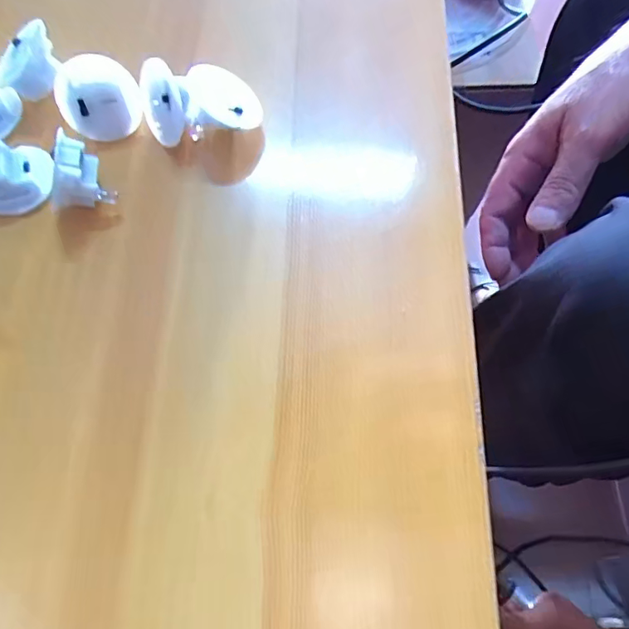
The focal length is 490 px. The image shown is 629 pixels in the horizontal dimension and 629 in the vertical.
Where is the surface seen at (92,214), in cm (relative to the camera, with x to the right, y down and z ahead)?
(-9.3, -4.2, 20.5)

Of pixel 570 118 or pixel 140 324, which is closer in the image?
pixel 140 324

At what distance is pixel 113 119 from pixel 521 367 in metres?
0.220

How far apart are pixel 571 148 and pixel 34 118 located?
11.30 inches

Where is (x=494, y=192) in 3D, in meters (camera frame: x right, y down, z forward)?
(0.120, -0.082, 0.326)

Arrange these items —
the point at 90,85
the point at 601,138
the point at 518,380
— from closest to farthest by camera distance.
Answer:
the point at 90,85, the point at 518,380, the point at 601,138

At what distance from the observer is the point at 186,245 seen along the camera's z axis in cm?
21.1

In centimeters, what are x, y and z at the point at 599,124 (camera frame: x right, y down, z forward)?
(16.1, -10.7, 27.5)

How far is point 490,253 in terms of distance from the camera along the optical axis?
340 millimetres

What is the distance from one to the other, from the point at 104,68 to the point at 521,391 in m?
0.239

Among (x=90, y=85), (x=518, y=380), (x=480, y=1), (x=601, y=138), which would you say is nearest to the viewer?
(x=90, y=85)

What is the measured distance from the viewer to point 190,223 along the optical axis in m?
0.212

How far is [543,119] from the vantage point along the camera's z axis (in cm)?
29.8

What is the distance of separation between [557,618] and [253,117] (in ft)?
1.726

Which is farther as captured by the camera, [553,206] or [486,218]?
[486,218]

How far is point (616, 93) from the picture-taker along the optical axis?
27.0 cm

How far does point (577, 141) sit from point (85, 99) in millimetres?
263

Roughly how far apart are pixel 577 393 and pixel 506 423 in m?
0.037

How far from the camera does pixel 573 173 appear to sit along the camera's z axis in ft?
0.952

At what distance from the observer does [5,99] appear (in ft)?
0.706

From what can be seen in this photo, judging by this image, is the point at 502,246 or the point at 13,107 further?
the point at 502,246

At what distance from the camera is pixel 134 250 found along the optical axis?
8.18 inches

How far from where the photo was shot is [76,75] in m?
0.198
